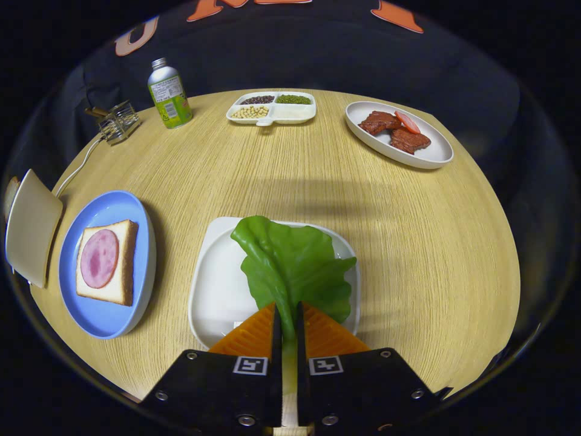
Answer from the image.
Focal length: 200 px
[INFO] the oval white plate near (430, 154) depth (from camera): 25.5 centimetres
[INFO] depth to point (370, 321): 14.0 centimetres
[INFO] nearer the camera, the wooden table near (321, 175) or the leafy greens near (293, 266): the leafy greens
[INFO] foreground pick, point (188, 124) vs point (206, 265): point (206, 265)
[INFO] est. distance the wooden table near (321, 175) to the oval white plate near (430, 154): 20.6 centimetres
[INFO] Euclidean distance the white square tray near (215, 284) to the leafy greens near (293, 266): 7.5 centimetres
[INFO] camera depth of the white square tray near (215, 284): 15.9 centimetres
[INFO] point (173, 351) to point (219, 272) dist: 10.8 centimetres
